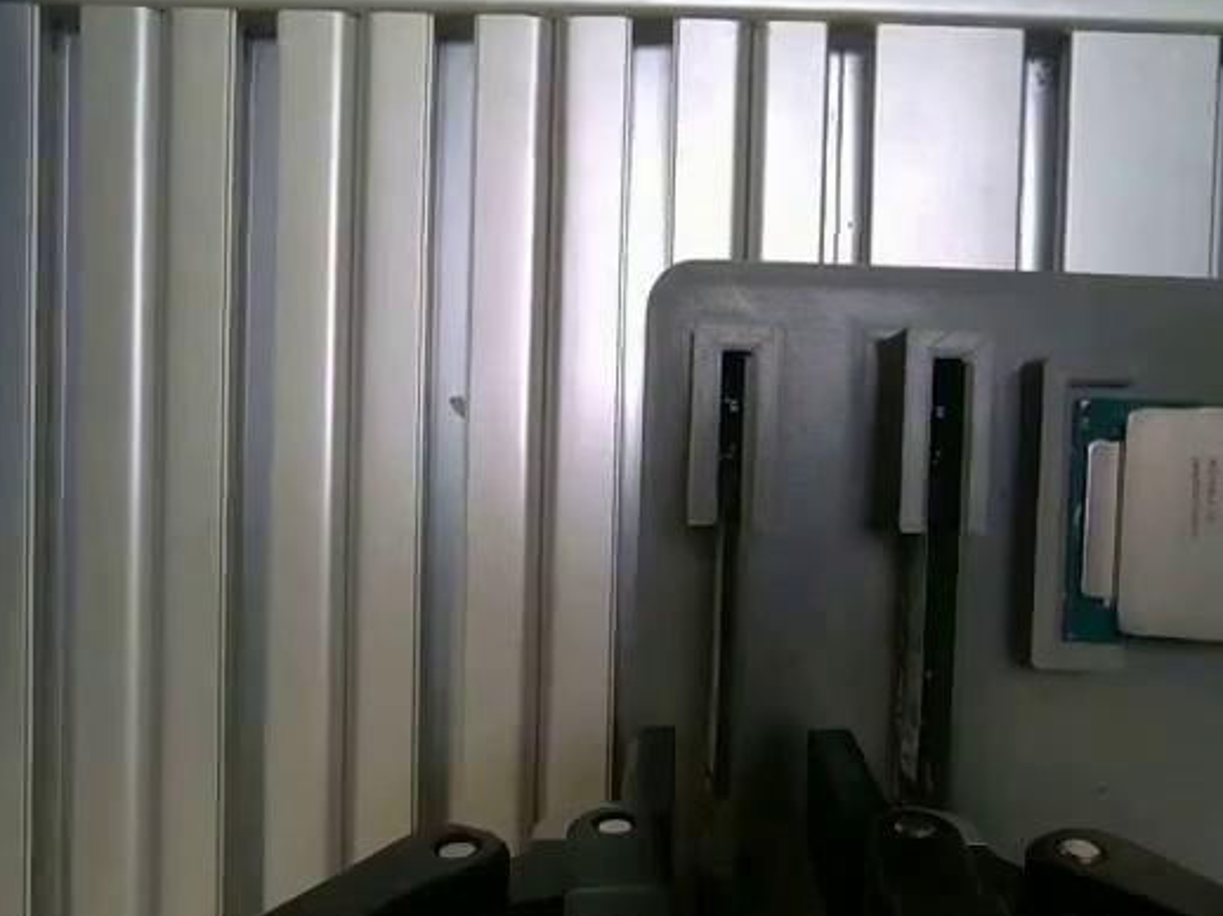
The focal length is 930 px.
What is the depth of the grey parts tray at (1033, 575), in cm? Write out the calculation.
Real span: about 11.2 cm
Endpoints: (1023, 844), (1046, 278)
Span in the image = sqrt((1046 - 1023)^2 + (844 - 278)^2) = 566 px
Depth = focal length * real span / span in the image = 930 * 11.2 / 566 = 18.4 cm
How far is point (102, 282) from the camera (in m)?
0.193
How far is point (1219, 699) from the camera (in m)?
0.181
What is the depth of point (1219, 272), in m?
0.191
